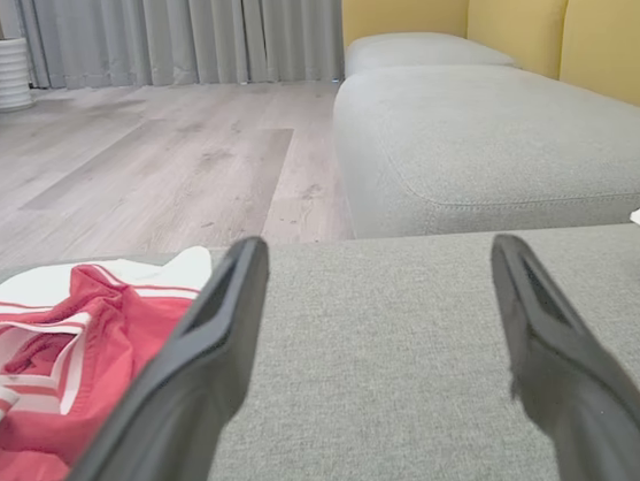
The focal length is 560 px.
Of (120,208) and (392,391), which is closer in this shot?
(392,391)

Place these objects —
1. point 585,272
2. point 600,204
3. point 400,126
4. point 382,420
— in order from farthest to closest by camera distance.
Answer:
point 400,126 → point 600,204 → point 585,272 → point 382,420

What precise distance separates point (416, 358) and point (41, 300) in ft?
0.723

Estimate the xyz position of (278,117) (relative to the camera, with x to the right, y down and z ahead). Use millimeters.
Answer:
(-192, -580, 2664)

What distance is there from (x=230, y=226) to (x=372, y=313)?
1.178 meters

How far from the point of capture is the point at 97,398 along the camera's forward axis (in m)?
0.256

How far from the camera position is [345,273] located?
1.352 feet

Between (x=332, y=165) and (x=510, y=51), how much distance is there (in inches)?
31.38

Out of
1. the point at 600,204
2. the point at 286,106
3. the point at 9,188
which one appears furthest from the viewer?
the point at 286,106

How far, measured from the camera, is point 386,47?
2196mm

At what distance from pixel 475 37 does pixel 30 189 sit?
193.3cm

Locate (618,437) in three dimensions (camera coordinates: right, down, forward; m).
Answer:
(0.034, 0.023, 0.063)

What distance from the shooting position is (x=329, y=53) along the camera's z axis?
360.5cm

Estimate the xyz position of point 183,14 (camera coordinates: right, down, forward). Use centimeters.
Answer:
(-85.0, -141.4, 353.1)

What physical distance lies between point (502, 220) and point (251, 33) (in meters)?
3.258

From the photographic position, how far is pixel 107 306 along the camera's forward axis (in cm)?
31.3

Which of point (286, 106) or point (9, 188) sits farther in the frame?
point (286, 106)

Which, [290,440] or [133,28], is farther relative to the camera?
[133,28]

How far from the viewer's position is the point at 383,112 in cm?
106.9

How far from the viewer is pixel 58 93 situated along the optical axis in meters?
3.478

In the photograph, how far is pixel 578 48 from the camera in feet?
4.806

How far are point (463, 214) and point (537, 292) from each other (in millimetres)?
582

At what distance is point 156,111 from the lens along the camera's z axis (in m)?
2.924
